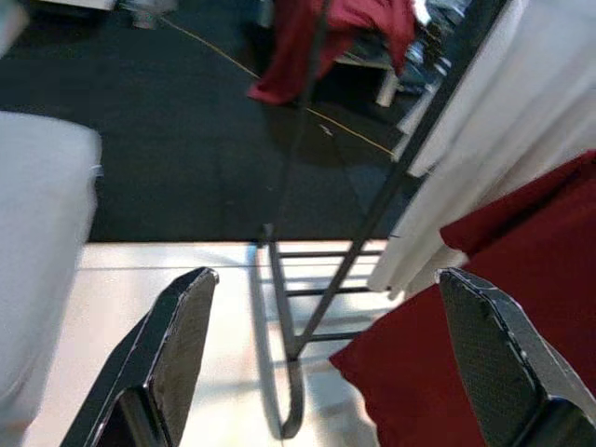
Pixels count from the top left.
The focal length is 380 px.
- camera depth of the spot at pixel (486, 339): 84 mm
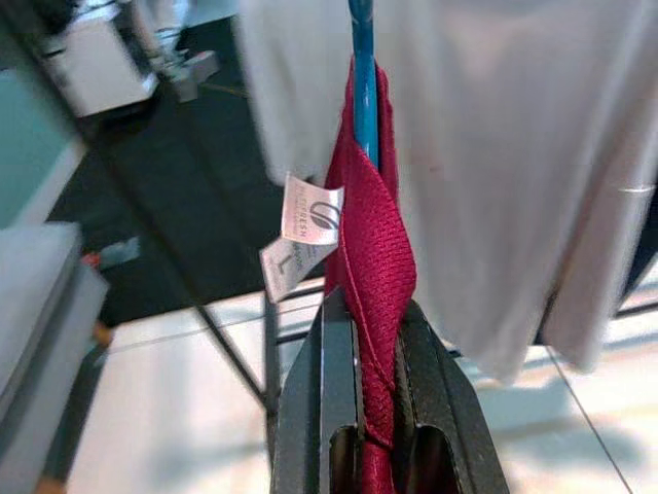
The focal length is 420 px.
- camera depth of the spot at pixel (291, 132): 509 mm
